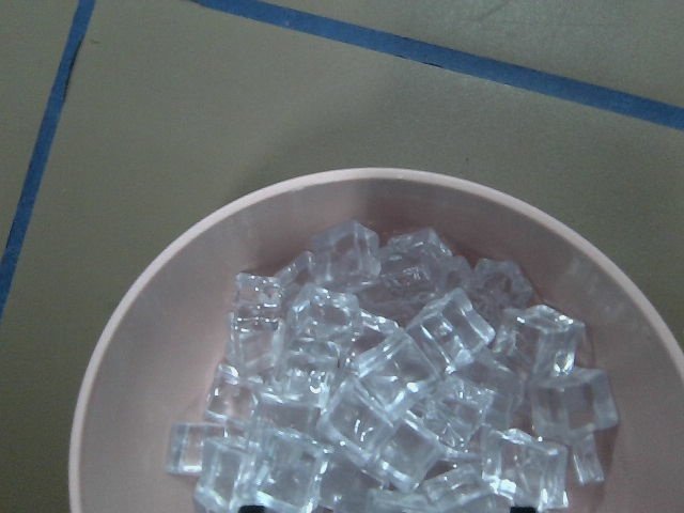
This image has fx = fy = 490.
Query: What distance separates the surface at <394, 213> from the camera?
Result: 187 millimeters.
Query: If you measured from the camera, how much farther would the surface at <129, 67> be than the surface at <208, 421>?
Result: 54 millimeters.
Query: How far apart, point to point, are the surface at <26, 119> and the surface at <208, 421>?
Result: 200 millimeters.
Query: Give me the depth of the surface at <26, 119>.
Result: 276 millimeters.
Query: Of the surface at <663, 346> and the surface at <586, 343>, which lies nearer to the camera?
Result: The surface at <663, 346>.
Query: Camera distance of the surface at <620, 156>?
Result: 235 millimeters.
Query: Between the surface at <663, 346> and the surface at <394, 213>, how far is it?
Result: 96 millimeters.
